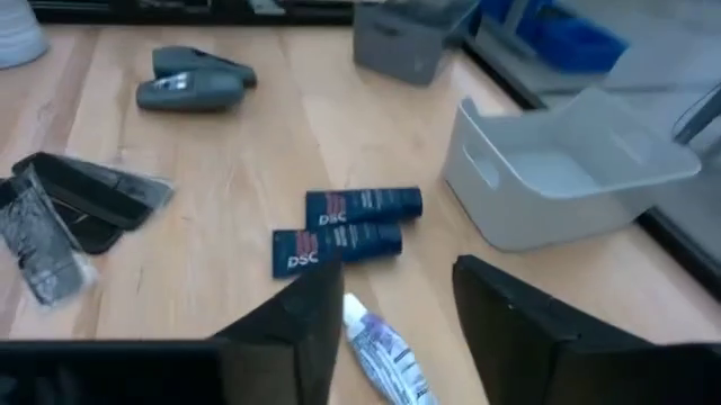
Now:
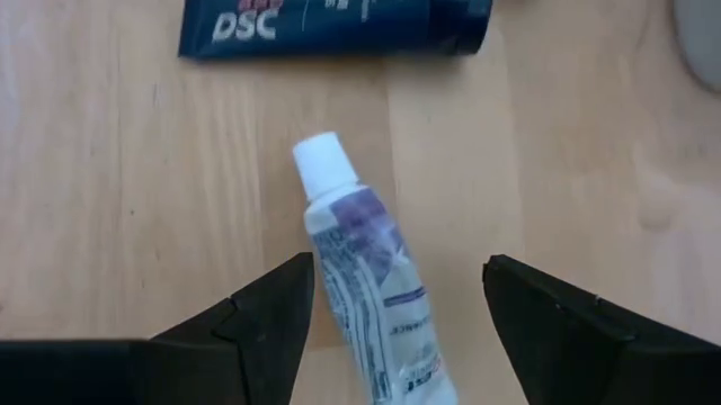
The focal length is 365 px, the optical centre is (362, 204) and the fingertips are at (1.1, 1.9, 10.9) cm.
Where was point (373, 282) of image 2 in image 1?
[386, 352]
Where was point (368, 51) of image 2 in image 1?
[357, 260]
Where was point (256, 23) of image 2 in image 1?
[308, 257]
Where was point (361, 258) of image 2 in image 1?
[378, 342]
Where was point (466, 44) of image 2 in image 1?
[396, 250]
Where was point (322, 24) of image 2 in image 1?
[337, 253]
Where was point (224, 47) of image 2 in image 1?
[294, 269]
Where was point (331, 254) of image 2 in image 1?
[364, 345]
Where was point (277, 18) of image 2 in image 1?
[317, 254]
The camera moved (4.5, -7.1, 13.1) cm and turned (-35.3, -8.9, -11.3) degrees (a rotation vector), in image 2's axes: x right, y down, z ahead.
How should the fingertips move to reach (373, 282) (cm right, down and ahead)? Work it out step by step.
Match in image 1: (386, 352)
Lens distortion: small
Corrected for the turn = (386, 352) rotated by (35.3, 8.9, 11.3) degrees = (436, 127)
Shift in y = 127 - 282 = -155 px
Pixels from centre = 127 - 204 = -77 px
Depth = (focal length · move down - pixels from centre · move ahead) / shift = (365 · (-7.1) - (-77) · 13.1) / (-155) = (-2591.5 - (-1008.7)) / (-155) = -1582.8 / (-155) = 10.2 cm
Right of the camera = (x - centre x) · depth / focal length = (373 - 362) · 10.2 / 365 = 0.3 cm
Down from the camera = (y - centre y) · depth / focal length = (282 - 204) · 10.2 / 365 = 2.2 cm
Offset = (right, down, depth) - fingertips = (0.3, 2.2, 10.2) - (1.1, 1.9, 10.9) = (-0.8, 0.3, -0.7) cm
Between the fingers? yes
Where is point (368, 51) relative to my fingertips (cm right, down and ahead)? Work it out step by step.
Match in image 1: (357, 260)
Lens distortion: small
Corrected for the turn = (357, 260) rotated by (35.3, 8.9, 11.3) degrees = (431, 26)
Shift in x = 431 - 368 = 63 px
Pixels from centre = 431 - 362 = 69 px
Depth = (focal length · move right - pixels from centre · move ahead) / shift = (365 · 4.5 - 69 · 13.1) / 63 = (1642.5 - 903.9) / 63 = 738.6 / 63 = 11.7 cm
Right of the camera = (x - centre x) · depth / focal length = (368 - 362) · 11.7 / 365 = 0.2 cm
Down from the camera = (y - centre y) · depth / focal length = (51 - 204) · 11.7 / 365 = -4.9 cm
Offset = (right, down, depth) - fingertips = (0.2, -4.9, 11.7) - (1.1, 1.9, 10.9) = (-0.9, -6.8, 0.8) cm
Between the fingers? no
